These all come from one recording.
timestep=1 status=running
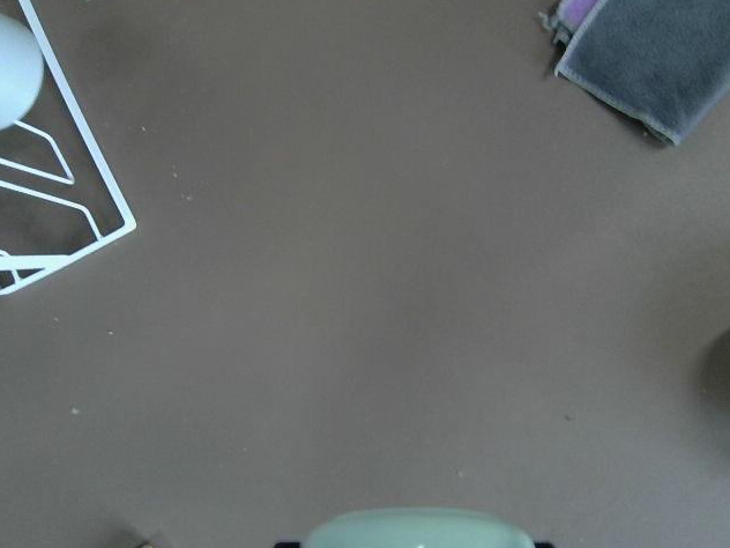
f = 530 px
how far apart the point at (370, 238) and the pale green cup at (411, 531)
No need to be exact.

31 centimeters

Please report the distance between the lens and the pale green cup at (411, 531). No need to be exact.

12 centimeters

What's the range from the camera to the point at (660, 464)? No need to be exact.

41 centimeters

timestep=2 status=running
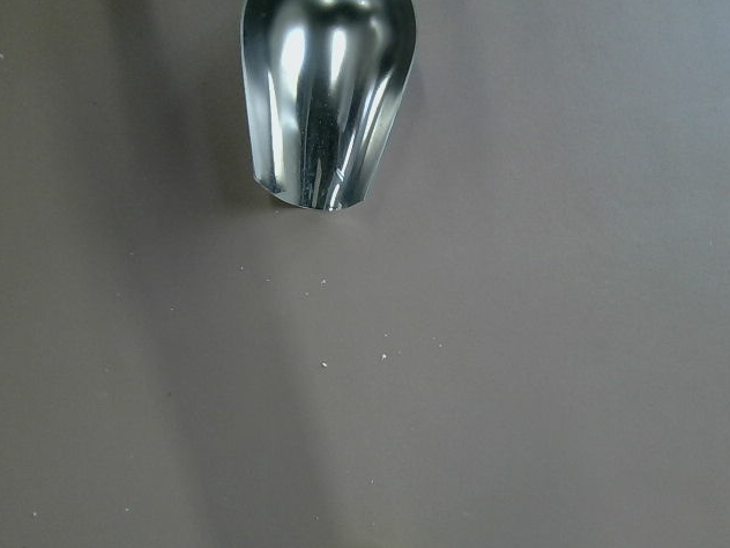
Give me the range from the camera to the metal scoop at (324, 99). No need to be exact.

31 centimeters

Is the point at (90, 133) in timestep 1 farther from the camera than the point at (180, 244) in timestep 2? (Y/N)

Y

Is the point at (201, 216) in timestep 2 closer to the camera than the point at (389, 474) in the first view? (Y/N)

Y

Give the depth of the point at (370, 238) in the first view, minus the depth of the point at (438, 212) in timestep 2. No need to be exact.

8 centimeters

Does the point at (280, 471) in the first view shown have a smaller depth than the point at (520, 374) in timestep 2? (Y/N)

N

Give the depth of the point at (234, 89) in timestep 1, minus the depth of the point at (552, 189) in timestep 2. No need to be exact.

8 centimeters

